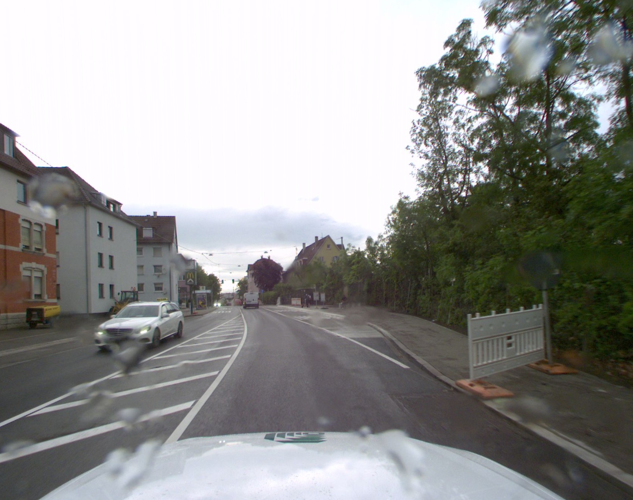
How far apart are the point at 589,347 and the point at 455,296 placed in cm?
743

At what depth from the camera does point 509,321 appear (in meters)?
6.23

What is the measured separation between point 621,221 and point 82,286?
115ft

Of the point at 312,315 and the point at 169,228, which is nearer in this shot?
the point at 312,315

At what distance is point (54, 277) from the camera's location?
990 inches

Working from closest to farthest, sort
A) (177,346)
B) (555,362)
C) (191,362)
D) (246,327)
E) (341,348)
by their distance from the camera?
(555,362) → (191,362) → (341,348) → (177,346) → (246,327)

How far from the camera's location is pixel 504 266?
1001 centimetres

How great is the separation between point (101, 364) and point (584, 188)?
10907 mm

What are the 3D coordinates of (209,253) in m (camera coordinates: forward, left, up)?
(41.39, 12.32, -0.50)

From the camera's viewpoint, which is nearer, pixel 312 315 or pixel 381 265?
pixel 312 315

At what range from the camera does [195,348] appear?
1090cm

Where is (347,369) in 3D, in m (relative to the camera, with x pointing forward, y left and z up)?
(7.08, -0.59, -2.33)

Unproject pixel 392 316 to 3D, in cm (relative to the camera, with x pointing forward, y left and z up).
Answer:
(2156, -437, -392)

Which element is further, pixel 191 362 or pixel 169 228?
pixel 169 228

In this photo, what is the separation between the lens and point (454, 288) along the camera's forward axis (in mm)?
13894

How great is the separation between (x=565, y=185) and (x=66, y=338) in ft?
60.6

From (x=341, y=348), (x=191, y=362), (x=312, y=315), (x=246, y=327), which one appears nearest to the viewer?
(x=191, y=362)

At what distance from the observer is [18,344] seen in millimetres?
13385

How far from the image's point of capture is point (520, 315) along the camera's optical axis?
21.2 feet

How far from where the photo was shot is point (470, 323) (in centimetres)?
568

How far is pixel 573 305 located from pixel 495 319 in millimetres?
1897

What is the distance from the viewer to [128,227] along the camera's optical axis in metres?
39.0

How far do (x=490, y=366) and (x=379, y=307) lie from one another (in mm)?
25490
